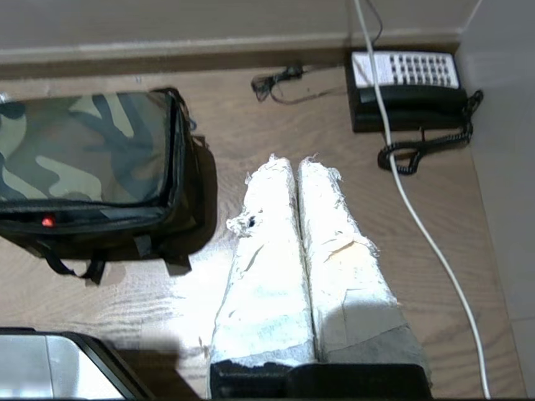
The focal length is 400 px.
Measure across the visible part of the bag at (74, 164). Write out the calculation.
Physical size ≈ 30.2 cm
Edge pixels: (69, 97), (85, 278)
Size in the image = √((85 - 69)² + (278 - 97)²) = 182 px
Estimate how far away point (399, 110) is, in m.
0.72
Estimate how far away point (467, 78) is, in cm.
74.2
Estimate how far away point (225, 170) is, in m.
0.76
